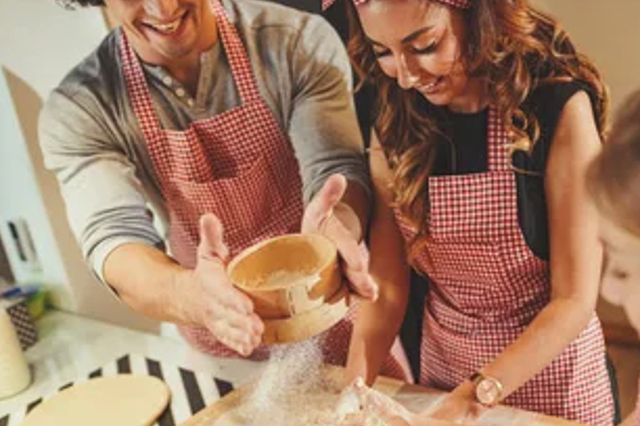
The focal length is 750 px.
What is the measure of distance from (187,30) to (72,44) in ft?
3.27

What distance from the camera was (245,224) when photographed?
6.19 ft

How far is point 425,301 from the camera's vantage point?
174cm

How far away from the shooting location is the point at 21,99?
7.93ft

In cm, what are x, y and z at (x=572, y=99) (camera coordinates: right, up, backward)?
(48, 22, -139)

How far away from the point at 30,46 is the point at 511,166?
5.31 ft

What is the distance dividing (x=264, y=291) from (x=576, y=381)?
2.43ft

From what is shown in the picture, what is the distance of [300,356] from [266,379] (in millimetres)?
104

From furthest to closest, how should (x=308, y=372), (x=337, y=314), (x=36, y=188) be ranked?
(x=36, y=188) > (x=308, y=372) > (x=337, y=314)

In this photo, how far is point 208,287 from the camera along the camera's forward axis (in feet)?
4.22

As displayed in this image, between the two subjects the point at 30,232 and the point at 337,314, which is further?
the point at 30,232

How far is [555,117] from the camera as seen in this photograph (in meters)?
1.40

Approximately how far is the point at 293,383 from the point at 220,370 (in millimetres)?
333

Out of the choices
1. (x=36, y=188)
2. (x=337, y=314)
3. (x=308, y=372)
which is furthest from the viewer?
(x=36, y=188)

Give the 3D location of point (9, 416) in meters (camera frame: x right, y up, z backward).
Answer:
(-0.74, -0.49, -1.89)

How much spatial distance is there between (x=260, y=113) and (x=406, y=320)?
635mm

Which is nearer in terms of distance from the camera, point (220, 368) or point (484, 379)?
point (484, 379)

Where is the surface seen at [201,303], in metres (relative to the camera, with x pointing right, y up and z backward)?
(-0.20, -0.16, -1.33)

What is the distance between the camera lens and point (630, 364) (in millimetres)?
3299

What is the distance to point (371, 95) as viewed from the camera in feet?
6.98

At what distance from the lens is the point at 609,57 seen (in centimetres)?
324

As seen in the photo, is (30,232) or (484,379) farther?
(30,232)

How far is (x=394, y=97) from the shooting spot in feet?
5.11
